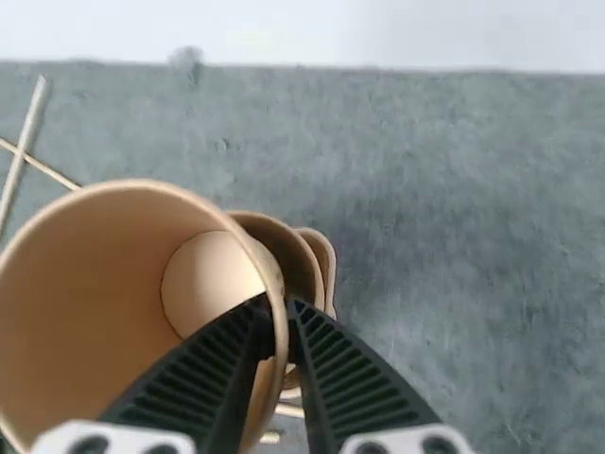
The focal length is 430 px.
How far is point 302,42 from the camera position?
427mm

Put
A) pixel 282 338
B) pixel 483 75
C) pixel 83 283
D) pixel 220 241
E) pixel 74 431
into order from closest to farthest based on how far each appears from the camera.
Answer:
pixel 74 431 → pixel 282 338 → pixel 83 283 → pixel 220 241 → pixel 483 75

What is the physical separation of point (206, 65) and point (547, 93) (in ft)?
1.112

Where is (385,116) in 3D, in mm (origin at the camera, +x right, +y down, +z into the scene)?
(71, -106, 409)

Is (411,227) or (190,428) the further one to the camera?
(411,227)

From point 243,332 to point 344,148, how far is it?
0.308 meters

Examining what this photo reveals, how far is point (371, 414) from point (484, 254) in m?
0.300

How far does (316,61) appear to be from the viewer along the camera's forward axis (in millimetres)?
445

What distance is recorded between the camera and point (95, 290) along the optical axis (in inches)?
6.58

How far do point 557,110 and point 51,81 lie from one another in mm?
516

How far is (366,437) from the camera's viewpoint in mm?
80

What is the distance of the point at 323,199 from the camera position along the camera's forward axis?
38.5 centimetres

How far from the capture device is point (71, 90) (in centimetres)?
45.8

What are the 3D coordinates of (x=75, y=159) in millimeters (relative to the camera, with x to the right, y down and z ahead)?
(-237, -69, 429)

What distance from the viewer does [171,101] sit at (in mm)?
440

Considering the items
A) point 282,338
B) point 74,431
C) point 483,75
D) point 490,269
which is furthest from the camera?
point 483,75

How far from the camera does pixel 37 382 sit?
0.139m

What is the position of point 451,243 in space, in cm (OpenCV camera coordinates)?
(11.8, 1.3, 36.0)

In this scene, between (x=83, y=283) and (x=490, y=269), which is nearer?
(x=83, y=283)

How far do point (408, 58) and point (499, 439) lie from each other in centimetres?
35.0

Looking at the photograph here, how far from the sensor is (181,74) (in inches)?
17.78

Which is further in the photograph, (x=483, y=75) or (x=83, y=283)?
(x=483, y=75)

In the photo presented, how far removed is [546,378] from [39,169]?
19.50 inches
